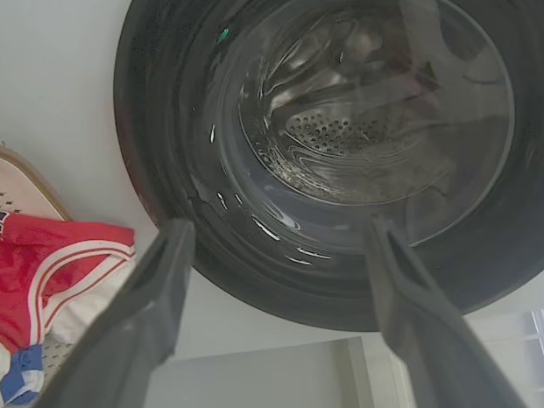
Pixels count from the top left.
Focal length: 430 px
Which is the closer of the two, the spot at [113, 8] or the spot at [257, 381]? The spot at [113, 8].
Has the spot at [179, 192] got more than 70 cm of space between it and the camera? Return a boolean. False
Checking: how far is the spot at [400, 211] from my camera right now? No need to be exact. 51 cm.
what depth is the spot at [118, 256] at
No need to be exact. 54 cm.
Quick one: the spot at [226, 341] nearer the lens than the spot at [447, 126]? Return a boolean. False
